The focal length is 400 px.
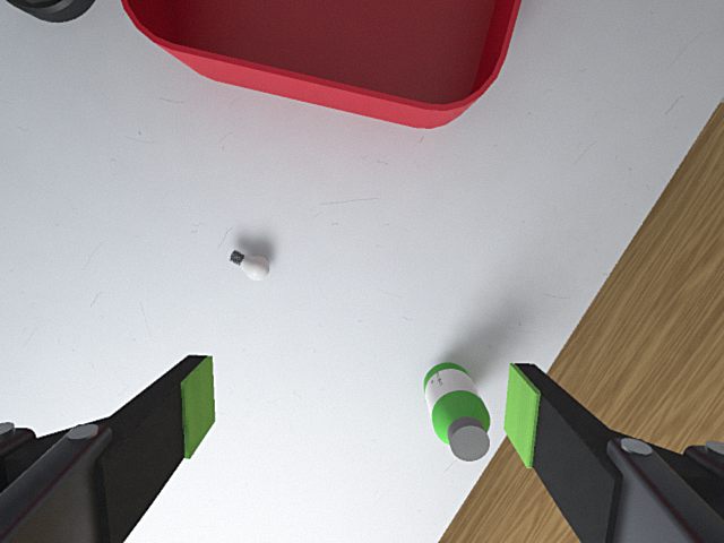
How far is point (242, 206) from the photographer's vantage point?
0.370m

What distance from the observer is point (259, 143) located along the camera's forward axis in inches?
14.14

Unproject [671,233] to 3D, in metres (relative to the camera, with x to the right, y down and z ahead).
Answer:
(0.477, -0.058, 0.617)

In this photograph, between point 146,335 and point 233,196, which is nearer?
point 233,196

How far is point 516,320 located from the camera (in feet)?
1.257

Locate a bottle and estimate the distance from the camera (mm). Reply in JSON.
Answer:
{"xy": [457, 411], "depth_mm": 318}

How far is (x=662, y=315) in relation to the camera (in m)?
0.561

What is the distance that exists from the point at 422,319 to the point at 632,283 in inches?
18.08

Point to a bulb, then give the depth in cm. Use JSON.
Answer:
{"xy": [251, 265], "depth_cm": 35.9}

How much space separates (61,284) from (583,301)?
0.502 metres

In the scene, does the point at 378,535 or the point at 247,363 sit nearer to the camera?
the point at 247,363

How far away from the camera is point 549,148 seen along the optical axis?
35.3 centimetres

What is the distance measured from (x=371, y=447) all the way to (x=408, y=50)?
377 millimetres

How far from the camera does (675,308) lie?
545 millimetres

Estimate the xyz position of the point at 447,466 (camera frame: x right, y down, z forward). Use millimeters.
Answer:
(89, 202, 415)

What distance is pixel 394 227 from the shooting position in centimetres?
37.0

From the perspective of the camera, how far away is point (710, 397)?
44.6 cm

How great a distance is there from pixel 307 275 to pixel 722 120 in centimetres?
70.7

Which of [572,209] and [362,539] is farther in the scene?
[362,539]
